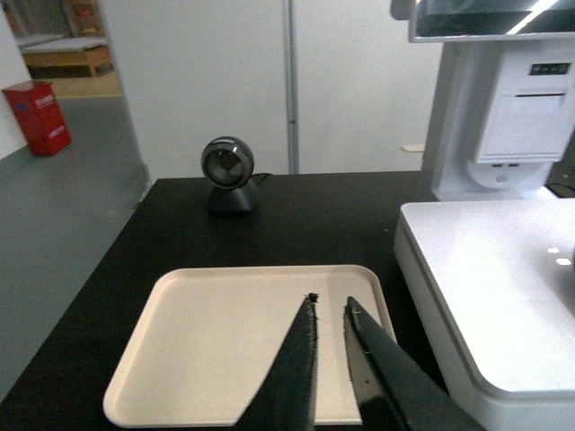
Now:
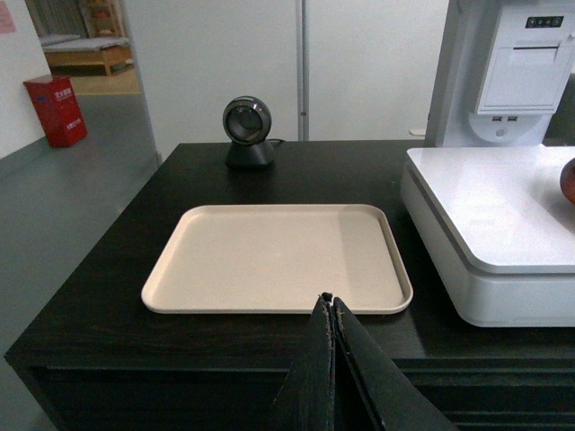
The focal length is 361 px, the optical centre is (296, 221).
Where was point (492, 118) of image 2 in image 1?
[492, 165]
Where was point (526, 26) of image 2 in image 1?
[530, 73]
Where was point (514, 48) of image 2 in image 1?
[516, 95]
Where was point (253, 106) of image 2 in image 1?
[233, 149]
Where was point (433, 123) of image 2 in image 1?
[429, 164]
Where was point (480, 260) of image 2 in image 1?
[489, 383]
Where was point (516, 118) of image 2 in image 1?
[517, 164]
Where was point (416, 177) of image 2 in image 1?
[411, 243]
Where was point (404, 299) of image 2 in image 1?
hidden
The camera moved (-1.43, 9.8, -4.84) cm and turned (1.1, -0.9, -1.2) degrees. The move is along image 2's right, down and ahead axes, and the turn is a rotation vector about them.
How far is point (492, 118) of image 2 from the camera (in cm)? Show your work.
In image 1: (492, 165)
Lens distortion: small
Without the rotation = (492, 165) rotated by (-1.1, 0.9, 1.2) degrees = (500, 176)
Parallax in y = 176 - 118 = 58 px
Pixels from centre = 176 - 221 = -45 px
Depth = (focal length × move down - pixels from centre × move ahead) / parallax = (361 × 9.8 - (-45) × (-4.84)) / 58 = (3537.8 - 217.8) / 58 = 3320 / 58 = 57.2 cm
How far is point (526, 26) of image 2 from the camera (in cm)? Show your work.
In image 1: (530, 73)
Lens distortion: small
Without the rotation = (530, 73) rotated by (-1.1, 0.9, 1.2) degrees = (539, 85)
Parallax in y = 85 - 26 = 59 px
Pixels from centre = 85 - 221 = -136 px
Depth = (focal length × move down - pixels from centre × move ahead) / parallax = (361 × 9.8 - (-136) × (-4.84)) / 59 = (3537.8 - 658.24) / 59 = 2879.56 / 59 = 48.8 cm
